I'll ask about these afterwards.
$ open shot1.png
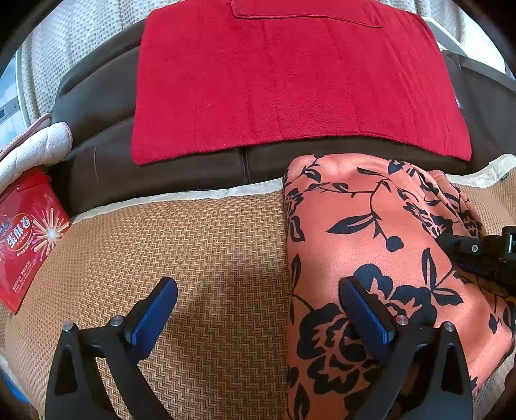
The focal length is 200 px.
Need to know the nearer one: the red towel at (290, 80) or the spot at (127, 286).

the spot at (127, 286)

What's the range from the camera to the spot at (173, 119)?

312 mm

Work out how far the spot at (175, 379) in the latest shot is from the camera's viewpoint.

114 mm

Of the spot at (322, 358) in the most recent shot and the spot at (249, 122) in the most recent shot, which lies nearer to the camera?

the spot at (322, 358) in the most recent shot

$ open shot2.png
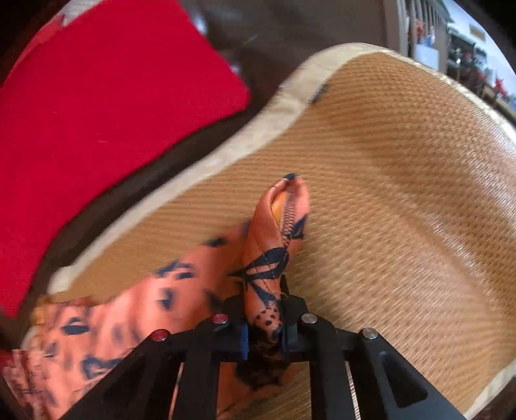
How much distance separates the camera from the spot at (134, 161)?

242 mm

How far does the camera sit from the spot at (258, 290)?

86 mm

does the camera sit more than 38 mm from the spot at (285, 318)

yes

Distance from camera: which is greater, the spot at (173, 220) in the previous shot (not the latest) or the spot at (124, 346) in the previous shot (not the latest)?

the spot at (173, 220) in the previous shot (not the latest)

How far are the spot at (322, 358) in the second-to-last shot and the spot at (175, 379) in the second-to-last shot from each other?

120 mm

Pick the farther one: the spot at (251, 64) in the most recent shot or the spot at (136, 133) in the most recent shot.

the spot at (251, 64) in the most recent shot

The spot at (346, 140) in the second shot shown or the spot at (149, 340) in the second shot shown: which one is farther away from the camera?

the spot at (346, 140) in the second shot shown

